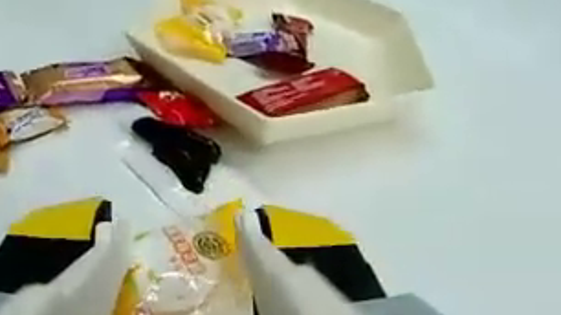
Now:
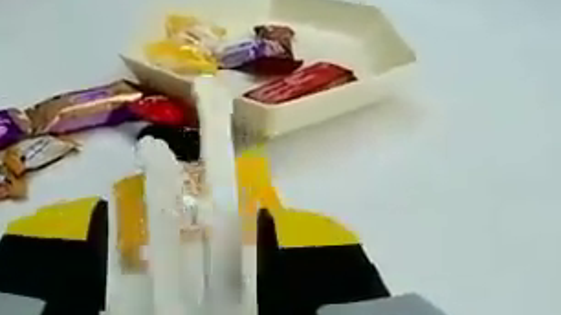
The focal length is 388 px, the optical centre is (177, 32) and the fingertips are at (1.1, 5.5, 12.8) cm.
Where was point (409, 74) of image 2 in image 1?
[425, 96]
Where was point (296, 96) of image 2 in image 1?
[299, 105]
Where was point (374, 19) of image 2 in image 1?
[398, 25]
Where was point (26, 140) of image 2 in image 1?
[16, 109]
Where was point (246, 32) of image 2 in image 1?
[263, 18]
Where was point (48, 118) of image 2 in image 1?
[42, 88]
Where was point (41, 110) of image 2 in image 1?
[35, 78]
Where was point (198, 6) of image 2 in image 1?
out of view
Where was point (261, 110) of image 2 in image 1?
[258, 120]
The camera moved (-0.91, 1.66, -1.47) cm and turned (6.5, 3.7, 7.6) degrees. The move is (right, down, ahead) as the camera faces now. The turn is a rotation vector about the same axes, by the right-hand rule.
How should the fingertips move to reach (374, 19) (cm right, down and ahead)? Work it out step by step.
In image 1: (398, 25)
Lens distortion: too large to triangulate
Depth ≈ 30.2 cm
Right of the camera ≈ 17.0 cm
Down from the camera ≈ -1.1 cm
Offset = (right, down, depth) − fingertips = (17.0, -1.1, 30.2) − (1.1, 5.5, 12.8) = (15.9, -6.6, 17.4) cm
Between the fingers? no
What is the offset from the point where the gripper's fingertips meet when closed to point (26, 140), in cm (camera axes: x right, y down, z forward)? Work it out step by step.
In image 1: (16, 109)
Lens distortion: large, but it mostly cancels out here
Without the rotation = (16, 109) rotated by (-6.5, -3.7, -7.6) degrees = (-5, 183)
Disparity in y = 183 − 140 = 43 px
Pixels from centre = 183 − 32 = 151 px
Depth = (focal length × move down − pixels from centre × move ahead) / disparity = (388 × 1.66 − 151 × (-1.47)) / 43 = (644.08 − (-221.97)) / 43 = 866.05 / 43 = 20.1 cm
Right of the camera ≈ -8.5 cm
Down from the camera ≈ 6.1 cm
Offset = (right, down, depth) − fingertips = (-8.5, 6.1, 20.1) − (1.1, 5.5, 12.8) = (-9.6, 0.6, 7.3) cm
Between the fingers? no
